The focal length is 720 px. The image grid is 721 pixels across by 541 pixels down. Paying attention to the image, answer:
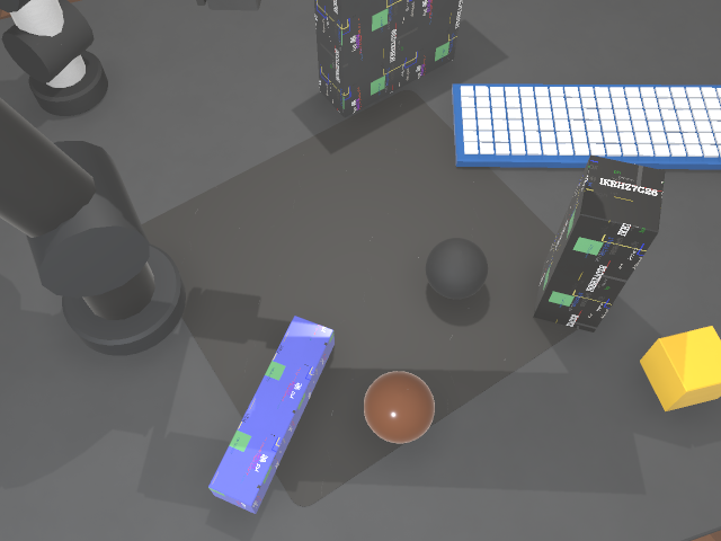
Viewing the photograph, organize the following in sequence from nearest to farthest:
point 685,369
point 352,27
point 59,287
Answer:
1. point 59,287
2. point 685,369
3. point 352,27

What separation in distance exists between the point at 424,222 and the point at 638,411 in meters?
0.308

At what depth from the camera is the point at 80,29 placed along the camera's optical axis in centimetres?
88.3

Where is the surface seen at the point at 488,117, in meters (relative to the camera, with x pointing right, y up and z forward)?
(0.161, 0.192, 0.918)

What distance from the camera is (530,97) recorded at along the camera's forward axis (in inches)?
36.97

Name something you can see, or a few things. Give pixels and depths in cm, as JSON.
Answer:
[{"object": "cube", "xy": [690, 369], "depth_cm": 70.4}, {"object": "ball", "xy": [399, 407], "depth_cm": 67.1}, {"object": "box", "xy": [273, 415], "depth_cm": 69.9}]

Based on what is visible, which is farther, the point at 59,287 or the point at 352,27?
the point at 352,27

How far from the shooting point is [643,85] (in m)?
0.949

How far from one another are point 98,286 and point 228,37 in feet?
1.654

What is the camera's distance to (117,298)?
71.6 cm

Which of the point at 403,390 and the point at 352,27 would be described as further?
the point at 352,27

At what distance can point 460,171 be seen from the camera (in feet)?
2.938

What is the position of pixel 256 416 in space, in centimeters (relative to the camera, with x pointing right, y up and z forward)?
(-10.2, -14.2, 69.8)

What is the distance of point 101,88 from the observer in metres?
0.948

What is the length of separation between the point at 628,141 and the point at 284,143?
42.4 cm

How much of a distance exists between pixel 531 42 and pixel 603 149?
21.6 cm

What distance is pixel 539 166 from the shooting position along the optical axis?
2.933ft

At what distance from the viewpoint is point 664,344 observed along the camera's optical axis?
71.7cm
